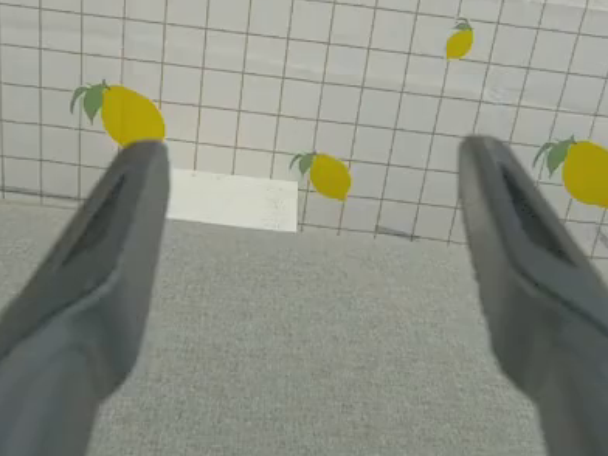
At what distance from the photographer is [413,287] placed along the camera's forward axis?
0.430m

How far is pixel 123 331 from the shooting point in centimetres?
9.2

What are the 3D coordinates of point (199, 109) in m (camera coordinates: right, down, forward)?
(-0.133, -0.149, 0.944)

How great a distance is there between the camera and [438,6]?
0.882 m

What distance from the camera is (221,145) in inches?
38.18

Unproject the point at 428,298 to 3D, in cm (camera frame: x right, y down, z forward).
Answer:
(6.5, 3.6, 42.0)

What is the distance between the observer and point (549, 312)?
9.8 cm

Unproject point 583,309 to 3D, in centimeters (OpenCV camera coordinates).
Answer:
(3.3, 0.9, 9.6)

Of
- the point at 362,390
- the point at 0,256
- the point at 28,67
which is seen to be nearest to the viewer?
the point at 362,390

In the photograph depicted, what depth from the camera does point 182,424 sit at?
12.66 inches

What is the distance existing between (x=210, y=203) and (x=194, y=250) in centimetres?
50.0

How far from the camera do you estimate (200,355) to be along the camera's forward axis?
35.9cm

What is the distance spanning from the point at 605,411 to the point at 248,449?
24.2cm

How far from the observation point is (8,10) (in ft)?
2.869

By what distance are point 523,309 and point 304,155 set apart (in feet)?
2.899

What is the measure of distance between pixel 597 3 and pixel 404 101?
253mm

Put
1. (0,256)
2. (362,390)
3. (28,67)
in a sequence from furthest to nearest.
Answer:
1. (28,67)
2. (0,256)
3. (362,390)

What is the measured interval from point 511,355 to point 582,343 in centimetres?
1.3

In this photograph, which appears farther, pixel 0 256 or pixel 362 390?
pixel 0 256

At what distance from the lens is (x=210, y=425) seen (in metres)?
0.321

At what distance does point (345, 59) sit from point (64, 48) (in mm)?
341
